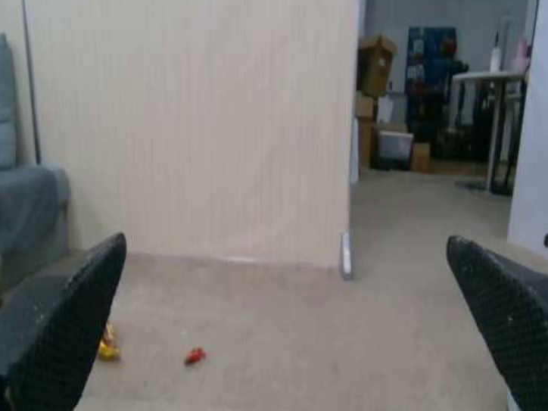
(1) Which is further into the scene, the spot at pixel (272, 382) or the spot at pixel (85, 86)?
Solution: the spot at pixel (85, 86)
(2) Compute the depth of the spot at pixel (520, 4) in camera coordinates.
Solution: 553 centimeters
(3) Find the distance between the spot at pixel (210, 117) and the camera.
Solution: 154 centimeters
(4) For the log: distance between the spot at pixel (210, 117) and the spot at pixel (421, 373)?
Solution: 107 centimeters
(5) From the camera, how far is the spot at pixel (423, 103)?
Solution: 530 centimeters
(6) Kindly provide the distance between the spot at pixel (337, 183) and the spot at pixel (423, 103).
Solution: 429 centimeters
